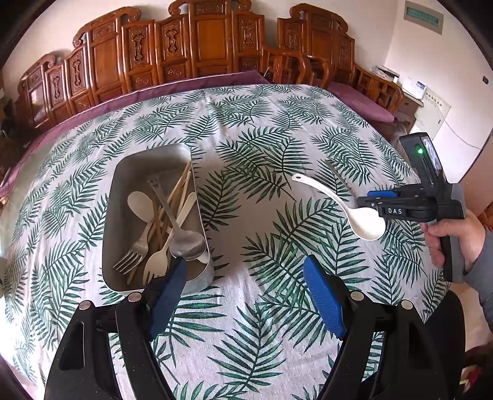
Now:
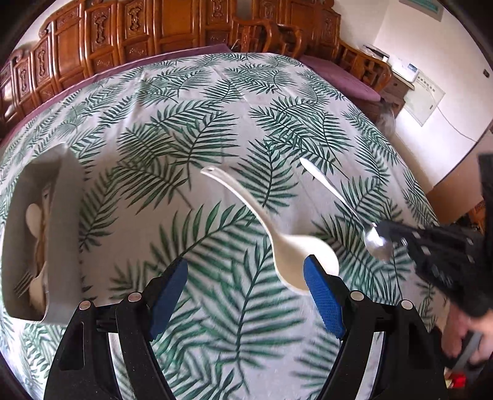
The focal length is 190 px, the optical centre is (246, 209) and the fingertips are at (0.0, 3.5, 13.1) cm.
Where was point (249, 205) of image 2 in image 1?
[330, 198]
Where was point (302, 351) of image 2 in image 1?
[370, 287]
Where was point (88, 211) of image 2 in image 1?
[208, 201]
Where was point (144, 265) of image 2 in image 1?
[271, 236]
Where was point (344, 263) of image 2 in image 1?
[384, 235]
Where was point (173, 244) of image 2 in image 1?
[288, 221]
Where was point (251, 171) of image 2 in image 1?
[324, 179]
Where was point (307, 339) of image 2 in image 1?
[372, 280]
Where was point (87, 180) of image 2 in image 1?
[197, 178]
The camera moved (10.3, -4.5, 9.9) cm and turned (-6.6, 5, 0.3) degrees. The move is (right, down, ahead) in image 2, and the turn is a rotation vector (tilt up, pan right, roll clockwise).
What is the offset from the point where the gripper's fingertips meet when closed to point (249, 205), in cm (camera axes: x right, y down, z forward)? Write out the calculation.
In image 1: (330, 198)
Lens distortion: too large to triangulate
Estimated depth ~ 18.8 cm
Right of the camera = (x - centre x) * depth / focal length = (249 - 246) * 18.8 / 190 = 0.3 cm
Down from the camera = (y - centre y) * depth / focal length = (205 - 209) * 18.8 / 190 = -0.4 cm
Offset = (right, down, depth) - fingertips = (0.3, -0.4, 18.8) - (0.0, 3.5, 13.1) = (0.3, -3.9, 5.7) cm
Would closing now pinch that exact spot? no
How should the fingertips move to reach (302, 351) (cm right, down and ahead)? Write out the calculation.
In image 1: (370, 287)
Lens distortion: too large to triangulate
Estimated depth ~ 12.8 cm
Right of the camera ~ 5.0 cm
Down from the camera ~ 12.6 cm
Offset = (right, down, depth) - fingertips = (5.0, 12.6, 12.8) - (0.0, 3.5, 13.1) = (5.0, 9.1, -0.3) cm
Would closing now pinch that exact spot? no
